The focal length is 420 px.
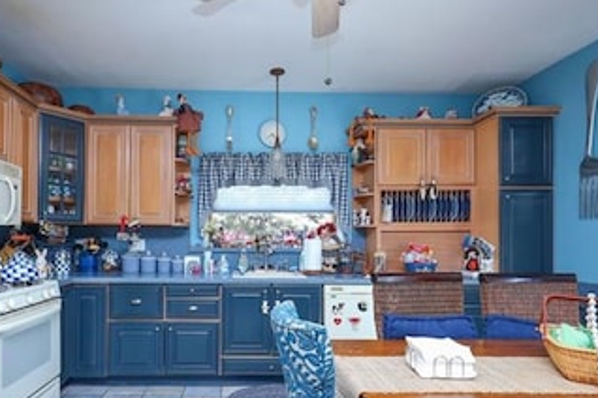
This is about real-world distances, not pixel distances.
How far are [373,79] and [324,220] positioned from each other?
1.29 m

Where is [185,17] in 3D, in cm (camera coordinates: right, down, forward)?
(-74, -110, 269)

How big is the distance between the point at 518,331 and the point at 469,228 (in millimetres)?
1885

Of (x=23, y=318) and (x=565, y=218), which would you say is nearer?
(x=23, y=318)

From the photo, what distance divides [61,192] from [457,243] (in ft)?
11.4

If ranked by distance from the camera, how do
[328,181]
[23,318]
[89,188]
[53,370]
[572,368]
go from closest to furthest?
1. [572,368]
2. [23,318]
3. [53,370]
4. [89,188]
5. [328,181]

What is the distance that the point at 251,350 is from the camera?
3188 millimetres

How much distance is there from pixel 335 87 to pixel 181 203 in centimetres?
177

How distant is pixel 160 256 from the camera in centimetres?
370

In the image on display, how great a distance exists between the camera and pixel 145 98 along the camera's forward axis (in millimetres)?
3892

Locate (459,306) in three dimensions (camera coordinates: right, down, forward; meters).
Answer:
(0.83, 0.60, 2.32)

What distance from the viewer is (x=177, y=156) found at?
3639 mm

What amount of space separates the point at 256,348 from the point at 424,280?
1.53 m

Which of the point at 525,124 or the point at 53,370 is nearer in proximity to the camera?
the point at 53,370

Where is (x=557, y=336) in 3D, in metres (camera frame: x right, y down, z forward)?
(0.83, 0.47, 1.45)

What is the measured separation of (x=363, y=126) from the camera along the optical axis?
3.94m

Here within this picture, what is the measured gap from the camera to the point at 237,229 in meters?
3.92

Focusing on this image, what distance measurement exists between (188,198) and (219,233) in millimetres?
434

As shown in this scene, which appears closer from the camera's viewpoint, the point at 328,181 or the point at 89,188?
the point at 89,188

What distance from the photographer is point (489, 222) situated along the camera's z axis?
3.72 m

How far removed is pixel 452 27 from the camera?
3024mm

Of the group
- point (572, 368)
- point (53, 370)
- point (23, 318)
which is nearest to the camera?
point (572, 368)

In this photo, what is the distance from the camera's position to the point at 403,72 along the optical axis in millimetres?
3740
